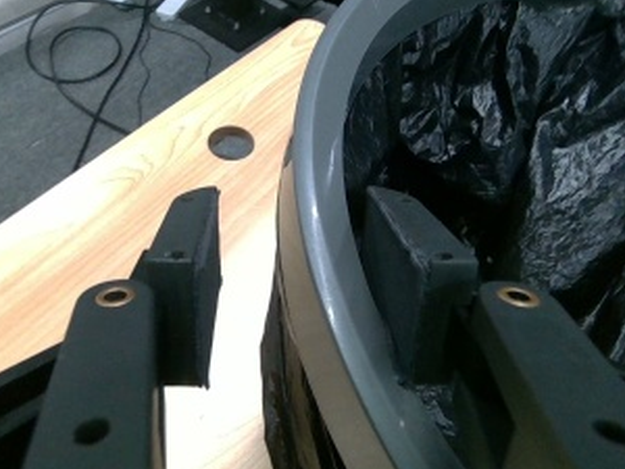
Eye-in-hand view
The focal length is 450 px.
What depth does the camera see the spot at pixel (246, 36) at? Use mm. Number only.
1578
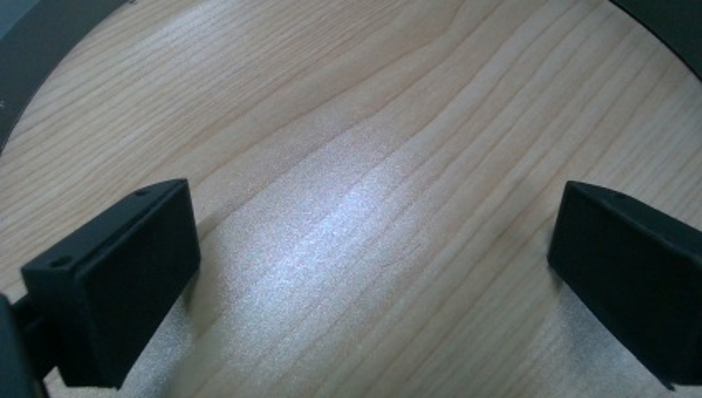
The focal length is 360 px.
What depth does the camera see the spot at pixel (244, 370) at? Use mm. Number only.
86
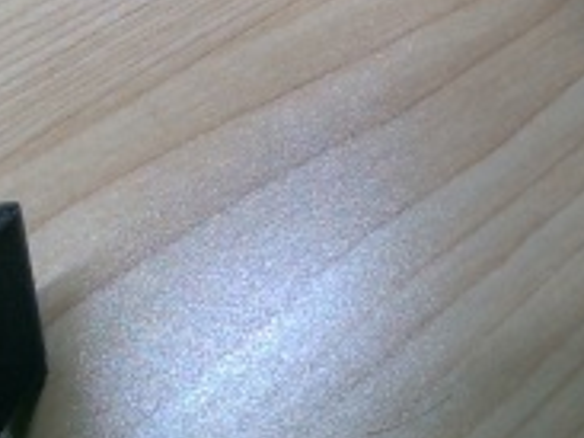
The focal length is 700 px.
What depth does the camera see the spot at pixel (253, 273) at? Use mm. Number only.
101
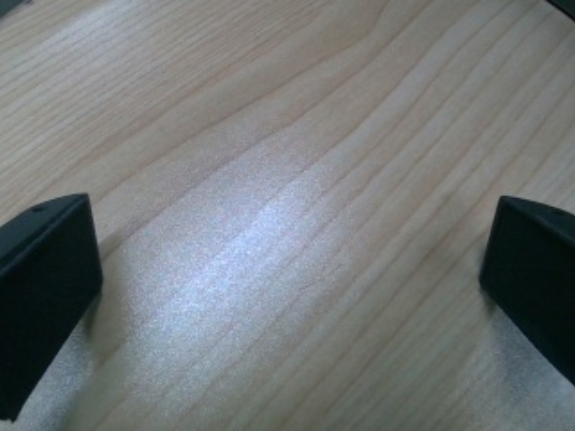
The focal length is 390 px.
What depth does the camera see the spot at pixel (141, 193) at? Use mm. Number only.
103
